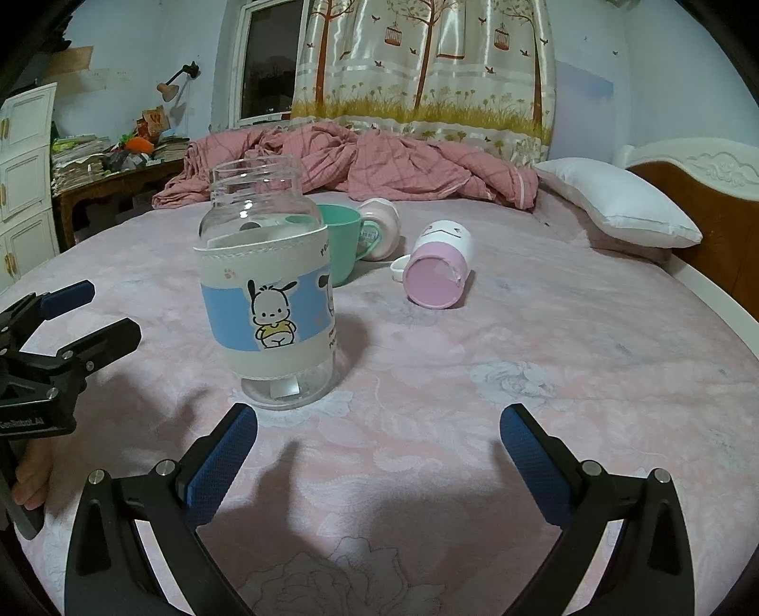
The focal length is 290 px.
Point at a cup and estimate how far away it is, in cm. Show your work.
Location: (436, 275)
Endpoints: (410, 255), (468, 272)
Size in pixels = √((468 − 410)² + (272 − 255)²) = 60 px
Real size ≈ 6.2 cm
Depth = focal length × real size ÷ size in pixels = 290 × 6.2 ÷ 60 = 30.0 cm
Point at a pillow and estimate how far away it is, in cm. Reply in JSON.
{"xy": [615, 200], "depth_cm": 49.2}
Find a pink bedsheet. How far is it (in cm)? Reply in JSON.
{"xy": [383, 497], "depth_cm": 11.8}
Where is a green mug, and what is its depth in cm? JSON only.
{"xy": [344, 230], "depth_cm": 30.7}
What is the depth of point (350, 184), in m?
0.930
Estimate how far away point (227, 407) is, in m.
0.163
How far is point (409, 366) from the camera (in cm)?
21.3
